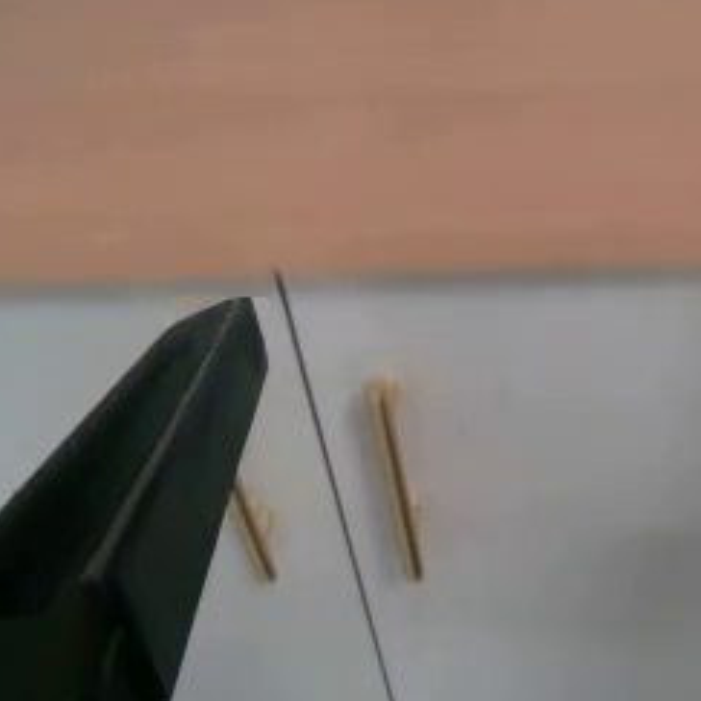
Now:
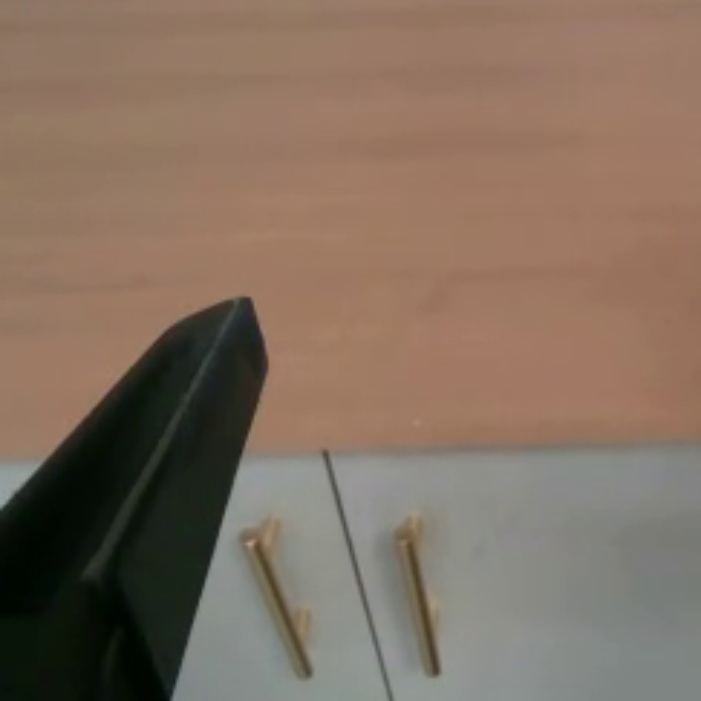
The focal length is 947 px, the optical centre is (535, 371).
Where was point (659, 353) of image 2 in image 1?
[674, 168]
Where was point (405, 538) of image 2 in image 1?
[379, 405]
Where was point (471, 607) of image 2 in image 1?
[459, 499]
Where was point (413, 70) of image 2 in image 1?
out of view
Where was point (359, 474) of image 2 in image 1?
[321, 315]
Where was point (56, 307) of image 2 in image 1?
out of view
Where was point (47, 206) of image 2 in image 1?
out of view
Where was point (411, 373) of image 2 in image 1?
[381, 189]
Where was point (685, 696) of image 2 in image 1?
out of view
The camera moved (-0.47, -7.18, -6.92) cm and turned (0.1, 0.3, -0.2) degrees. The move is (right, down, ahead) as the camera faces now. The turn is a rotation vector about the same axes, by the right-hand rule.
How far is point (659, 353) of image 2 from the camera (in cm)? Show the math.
Match in image 1: (674, 168)
Lens distortion: small
Without the rotation = (674, 168) rotated by (-0.1, -0.3, 0.2) degrees = (670, 170)
Disparity in y = 170 - 353 = -183 px
Pixels from centre = 170 - 371 = -201 px
Depth = (focal length × move down - pixels from centre × move ahead) / disparity = (947 × (-7.18) - (-201) × (-6.92)) / (-183) = (-6799.46 - 1390.92) / (-183) = -8190.38 / (-183) = 44.8 cm
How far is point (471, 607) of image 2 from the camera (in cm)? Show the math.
Match in image 1: (459, 499)
Lens distortion: small
Without the rotation = (459, 499) rotated by (-0.1, -0.3, 0.2) degrees = (454, 500)
Disparity in y = 500 - 607 = -107 px
Pixels from centre = 500 - 371 = 129 px
Depth = (focal length × move down - pixels from centre × move ahead) / disparity = (947 × (-7.18) - 129 × (-6.92)) / (-107) = (-6799.46 - (-892.68)) / (-107) = -5906.78 / (-107) = 55.2 cm
